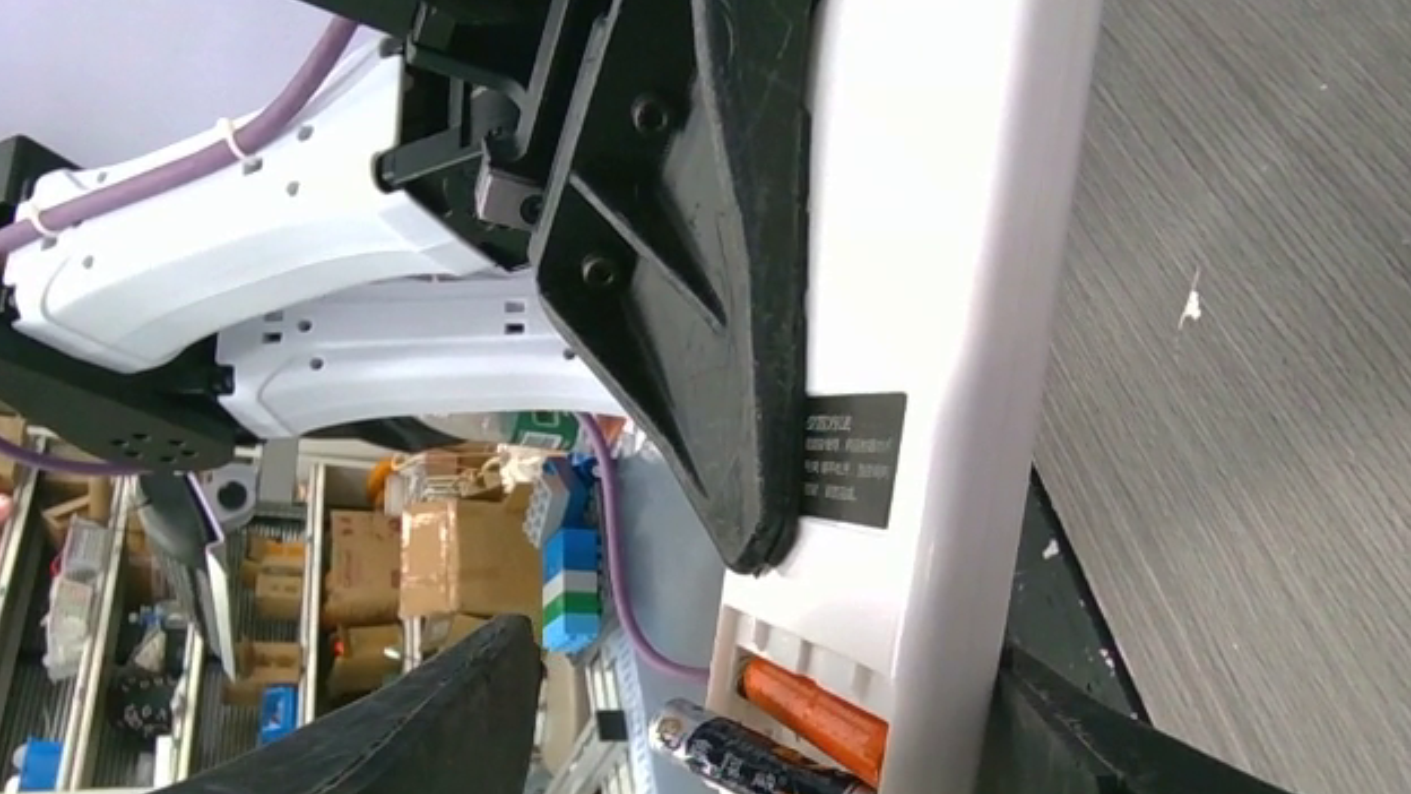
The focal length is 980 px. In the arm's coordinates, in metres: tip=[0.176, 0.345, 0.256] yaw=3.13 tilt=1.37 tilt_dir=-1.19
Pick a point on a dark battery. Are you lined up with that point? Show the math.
Dark battery: at (736, 758)
Where the gripper would land if it went straight down: (752, 629)
Error right in the image ≈ 0.000 m
Error up in the image ≈ -0.019 m
Image right, in the arm's axes = (cos(yaw), sin(yaw)) = (cos(3.13), sin(3.13)) = (-1.000, 0.012)
Image up, in the arm's axes = (-sin(yaw), cos(yaw)) = (-0.012, -1.000)
Move = error right * image right + error up * image up = 0.000 * (-1.000, 0.012) + (-0.019) * (-0.012, -1.000) = (0.000, 0.019) m
Target = tip + move = (0.176, 0.345) + (0.000, 0.019) = (0.176, 0.364) m
Length of the move = sqrt(0.000^2 + 0.019^2) = 0.019 m
Lined up (within 0.02 m)? 0.019 < 0.02, so yes
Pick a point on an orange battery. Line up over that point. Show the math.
Orange battery: at (821, 718)
Where the gripper would land if it went straight down: (752, 629)
Error right in the image ≈ 0.018 m
Error up in the image ≈ -0.014 m
Image right, in the arm's axes = (cos(yaw), sin(yaw)) = (cos(3.13), sin(3.13)) = (-1.000, 0.012)
Image up, in the arm's axes = (-sin(yaw), cos(yaw)) = (-0.012, -1.000)
Move = error right * image right + error up * image up = 0.018 * (-1.000, 0.012) + (-0.014) * (-0.012, -1.000) = (-0.018, 0.014) m
Target = tip + move = (0.176, 0.345) + (-0.018, 0.014) = (0.158, 0.359) m
Length of the move = sqrt((-0.018)^2 + 0.014^2) = 0.023 m
Already lined up (within 0.02 m)? 0.023 >= 0.02, so no
